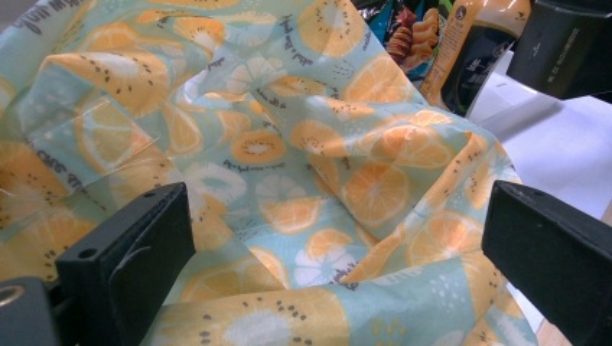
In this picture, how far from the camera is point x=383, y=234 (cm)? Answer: 19.7 centimeters
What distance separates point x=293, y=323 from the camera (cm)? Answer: 7.1 centimeters
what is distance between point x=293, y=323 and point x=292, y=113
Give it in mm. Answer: 158 millimeters
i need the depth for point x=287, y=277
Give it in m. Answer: 0.183 meters
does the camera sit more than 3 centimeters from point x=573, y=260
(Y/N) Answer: Y
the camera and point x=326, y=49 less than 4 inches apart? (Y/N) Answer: N
